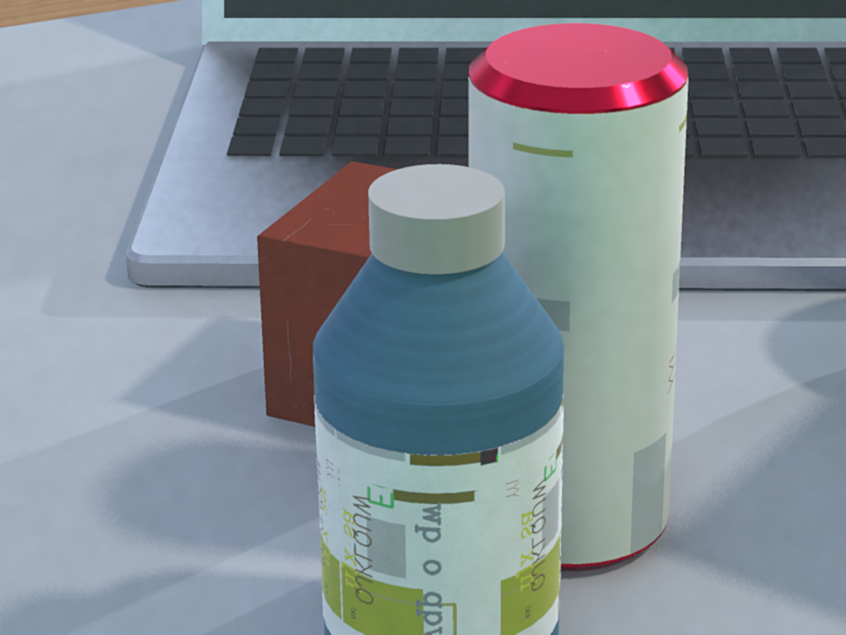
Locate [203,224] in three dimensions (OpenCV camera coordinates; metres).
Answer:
(-0.074, -0.031, 0.739)

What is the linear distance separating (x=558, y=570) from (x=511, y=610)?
0.066 ft

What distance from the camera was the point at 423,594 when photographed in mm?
496

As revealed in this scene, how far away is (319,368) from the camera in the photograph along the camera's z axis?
1.610 ft

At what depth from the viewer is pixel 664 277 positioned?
0.54 m

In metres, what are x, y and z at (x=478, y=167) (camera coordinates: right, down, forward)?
(0.014, -0.036, 0.532)

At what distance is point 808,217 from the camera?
2.419 ft

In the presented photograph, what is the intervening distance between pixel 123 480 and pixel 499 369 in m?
0.17

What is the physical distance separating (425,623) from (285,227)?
16.1cm

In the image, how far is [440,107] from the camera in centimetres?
83.2

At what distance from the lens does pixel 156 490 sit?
610 millimetres

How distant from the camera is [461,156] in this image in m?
0.79

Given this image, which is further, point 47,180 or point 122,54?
point 122,54

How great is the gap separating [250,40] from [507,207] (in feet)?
1.29

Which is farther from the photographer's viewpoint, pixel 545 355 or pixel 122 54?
pixel 122 54

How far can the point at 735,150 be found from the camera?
0.79m

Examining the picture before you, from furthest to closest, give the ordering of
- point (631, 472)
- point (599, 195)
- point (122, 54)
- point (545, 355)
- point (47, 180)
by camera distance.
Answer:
1. point (122, 54)
2. point (47, 180)
3. point (631, 472)
4. point (599, 195)
5. point (545, 355)
